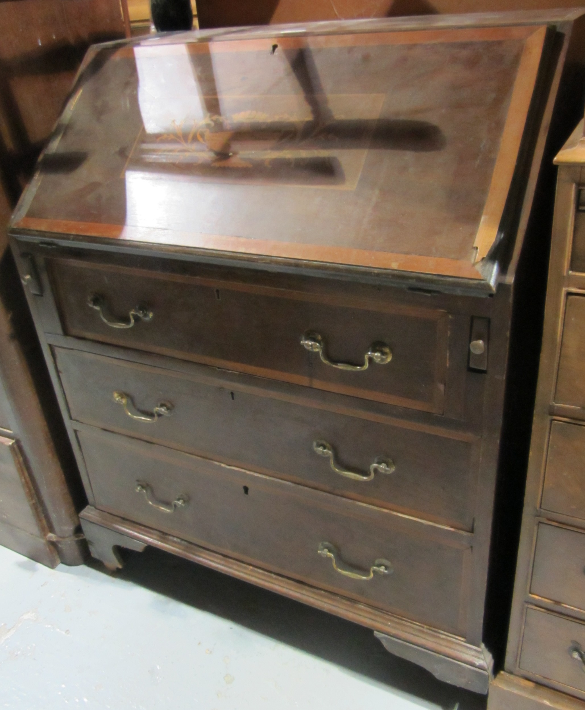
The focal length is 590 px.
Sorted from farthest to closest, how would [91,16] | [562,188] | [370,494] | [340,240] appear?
[91,16] > [370,494] > [340,240] > [562,188]

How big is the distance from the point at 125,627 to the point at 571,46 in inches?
58.3

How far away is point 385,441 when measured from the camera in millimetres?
939

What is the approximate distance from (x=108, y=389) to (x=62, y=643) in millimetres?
593

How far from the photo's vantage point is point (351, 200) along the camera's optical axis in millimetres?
873

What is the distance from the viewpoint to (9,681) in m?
1.23

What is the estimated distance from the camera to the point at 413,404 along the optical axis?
877 mm

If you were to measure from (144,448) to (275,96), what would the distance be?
2.38ft

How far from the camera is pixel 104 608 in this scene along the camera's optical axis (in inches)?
54.7

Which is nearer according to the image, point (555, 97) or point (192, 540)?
point (555, 97)

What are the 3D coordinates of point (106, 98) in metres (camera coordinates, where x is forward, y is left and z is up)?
(1.15, 0.36, 0.49)

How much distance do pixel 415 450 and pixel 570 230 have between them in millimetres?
387

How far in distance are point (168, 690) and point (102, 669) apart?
157 millimetres

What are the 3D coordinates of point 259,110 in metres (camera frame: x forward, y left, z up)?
(1.03, 0.06, 0.42)

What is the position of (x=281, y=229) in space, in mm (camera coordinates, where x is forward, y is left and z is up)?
(882, 17, 187)

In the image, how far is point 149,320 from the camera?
1057 mm

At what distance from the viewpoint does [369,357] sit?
86cm

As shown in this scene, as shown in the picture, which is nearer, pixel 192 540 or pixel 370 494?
pixel 370 494

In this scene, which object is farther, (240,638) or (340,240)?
(240,638)

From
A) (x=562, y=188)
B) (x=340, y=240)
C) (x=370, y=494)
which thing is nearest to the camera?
(x=562, y=188)

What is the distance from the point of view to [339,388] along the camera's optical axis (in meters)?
0.93

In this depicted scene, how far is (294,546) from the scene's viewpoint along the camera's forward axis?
115cm

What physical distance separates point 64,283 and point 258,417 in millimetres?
448
